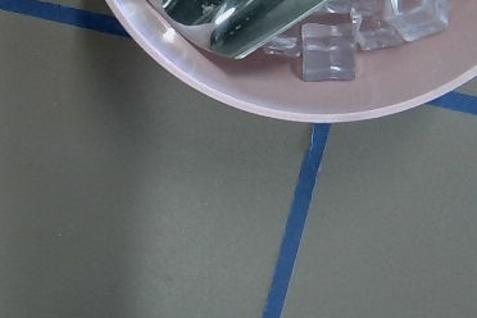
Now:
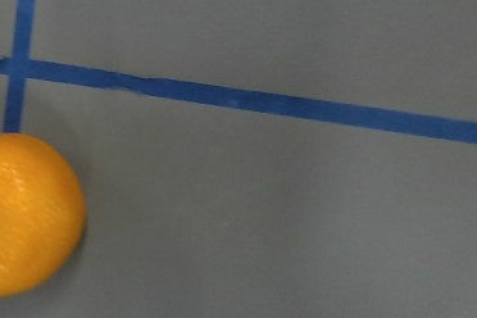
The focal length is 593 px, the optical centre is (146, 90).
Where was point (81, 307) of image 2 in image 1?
out of view
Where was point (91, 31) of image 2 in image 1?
out of view
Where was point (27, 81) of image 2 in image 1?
out of view
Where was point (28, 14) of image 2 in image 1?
out of view
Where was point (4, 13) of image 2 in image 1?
out of view
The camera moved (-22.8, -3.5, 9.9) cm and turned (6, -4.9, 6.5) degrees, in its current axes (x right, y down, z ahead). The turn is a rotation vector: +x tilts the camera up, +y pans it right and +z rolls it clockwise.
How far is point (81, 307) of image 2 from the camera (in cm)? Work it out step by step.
Same point in image 1: out of view, so can't triangulate
Estimated depth ~ 28.9 cm
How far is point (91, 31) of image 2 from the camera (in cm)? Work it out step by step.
Same point in image 1: out of view, so can't triangulate
Estimated depth ~ 28.6 cm
